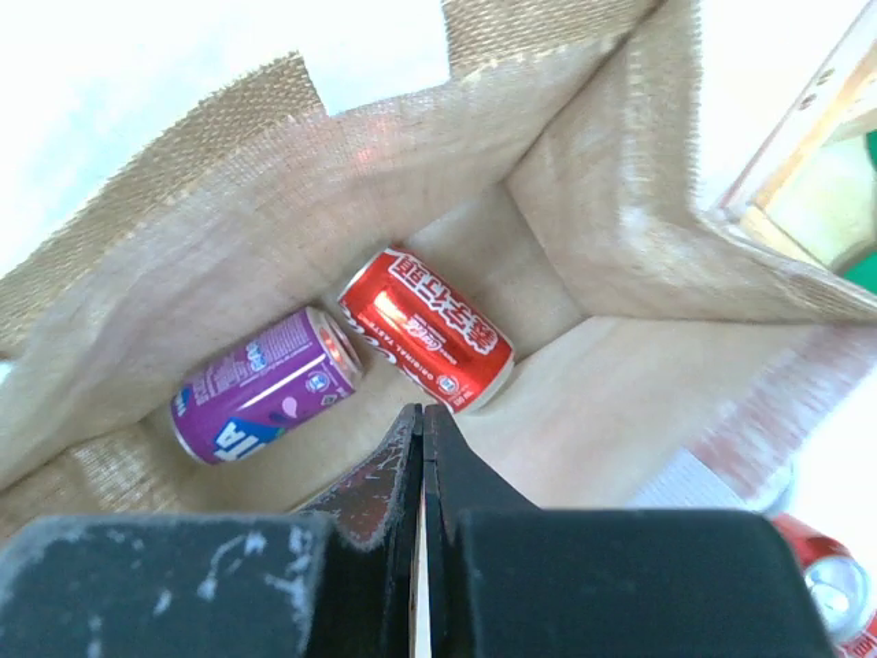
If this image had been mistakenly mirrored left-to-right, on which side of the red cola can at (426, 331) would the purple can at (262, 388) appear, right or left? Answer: right
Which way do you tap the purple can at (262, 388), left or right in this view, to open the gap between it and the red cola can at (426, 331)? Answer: left
